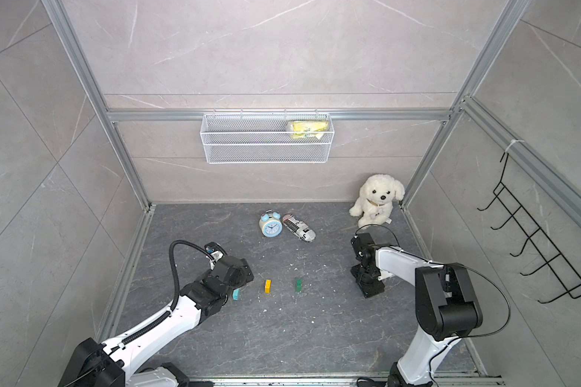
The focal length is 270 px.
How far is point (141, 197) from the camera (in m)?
1.218
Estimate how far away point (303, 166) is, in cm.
112.2
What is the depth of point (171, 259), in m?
0.619
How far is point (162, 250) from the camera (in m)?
1.070
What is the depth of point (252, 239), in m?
1.103
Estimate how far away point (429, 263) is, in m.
0.568
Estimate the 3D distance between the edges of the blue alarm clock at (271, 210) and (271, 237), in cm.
11.3
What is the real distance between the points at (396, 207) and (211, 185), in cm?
84.5
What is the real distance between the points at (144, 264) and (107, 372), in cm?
67.3
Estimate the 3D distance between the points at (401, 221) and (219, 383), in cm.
95.2
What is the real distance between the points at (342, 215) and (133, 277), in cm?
87.9
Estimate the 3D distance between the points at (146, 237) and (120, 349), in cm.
73.6
